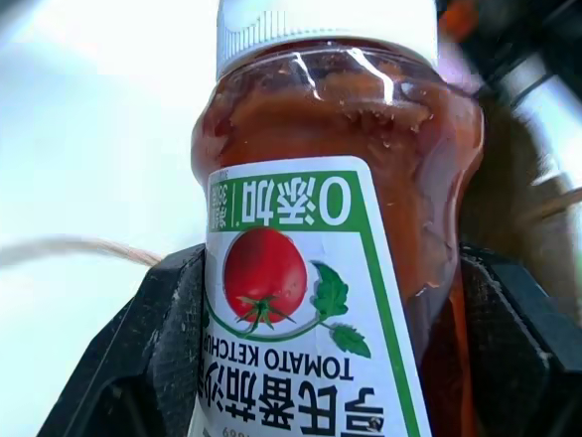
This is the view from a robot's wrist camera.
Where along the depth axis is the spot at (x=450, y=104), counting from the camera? About 7.1cm from the camera.
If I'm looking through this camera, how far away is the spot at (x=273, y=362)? About 6.6cm from the camera.
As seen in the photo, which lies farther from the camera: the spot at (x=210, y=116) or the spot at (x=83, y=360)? The spot at (x=210, y=116), it's more distant.
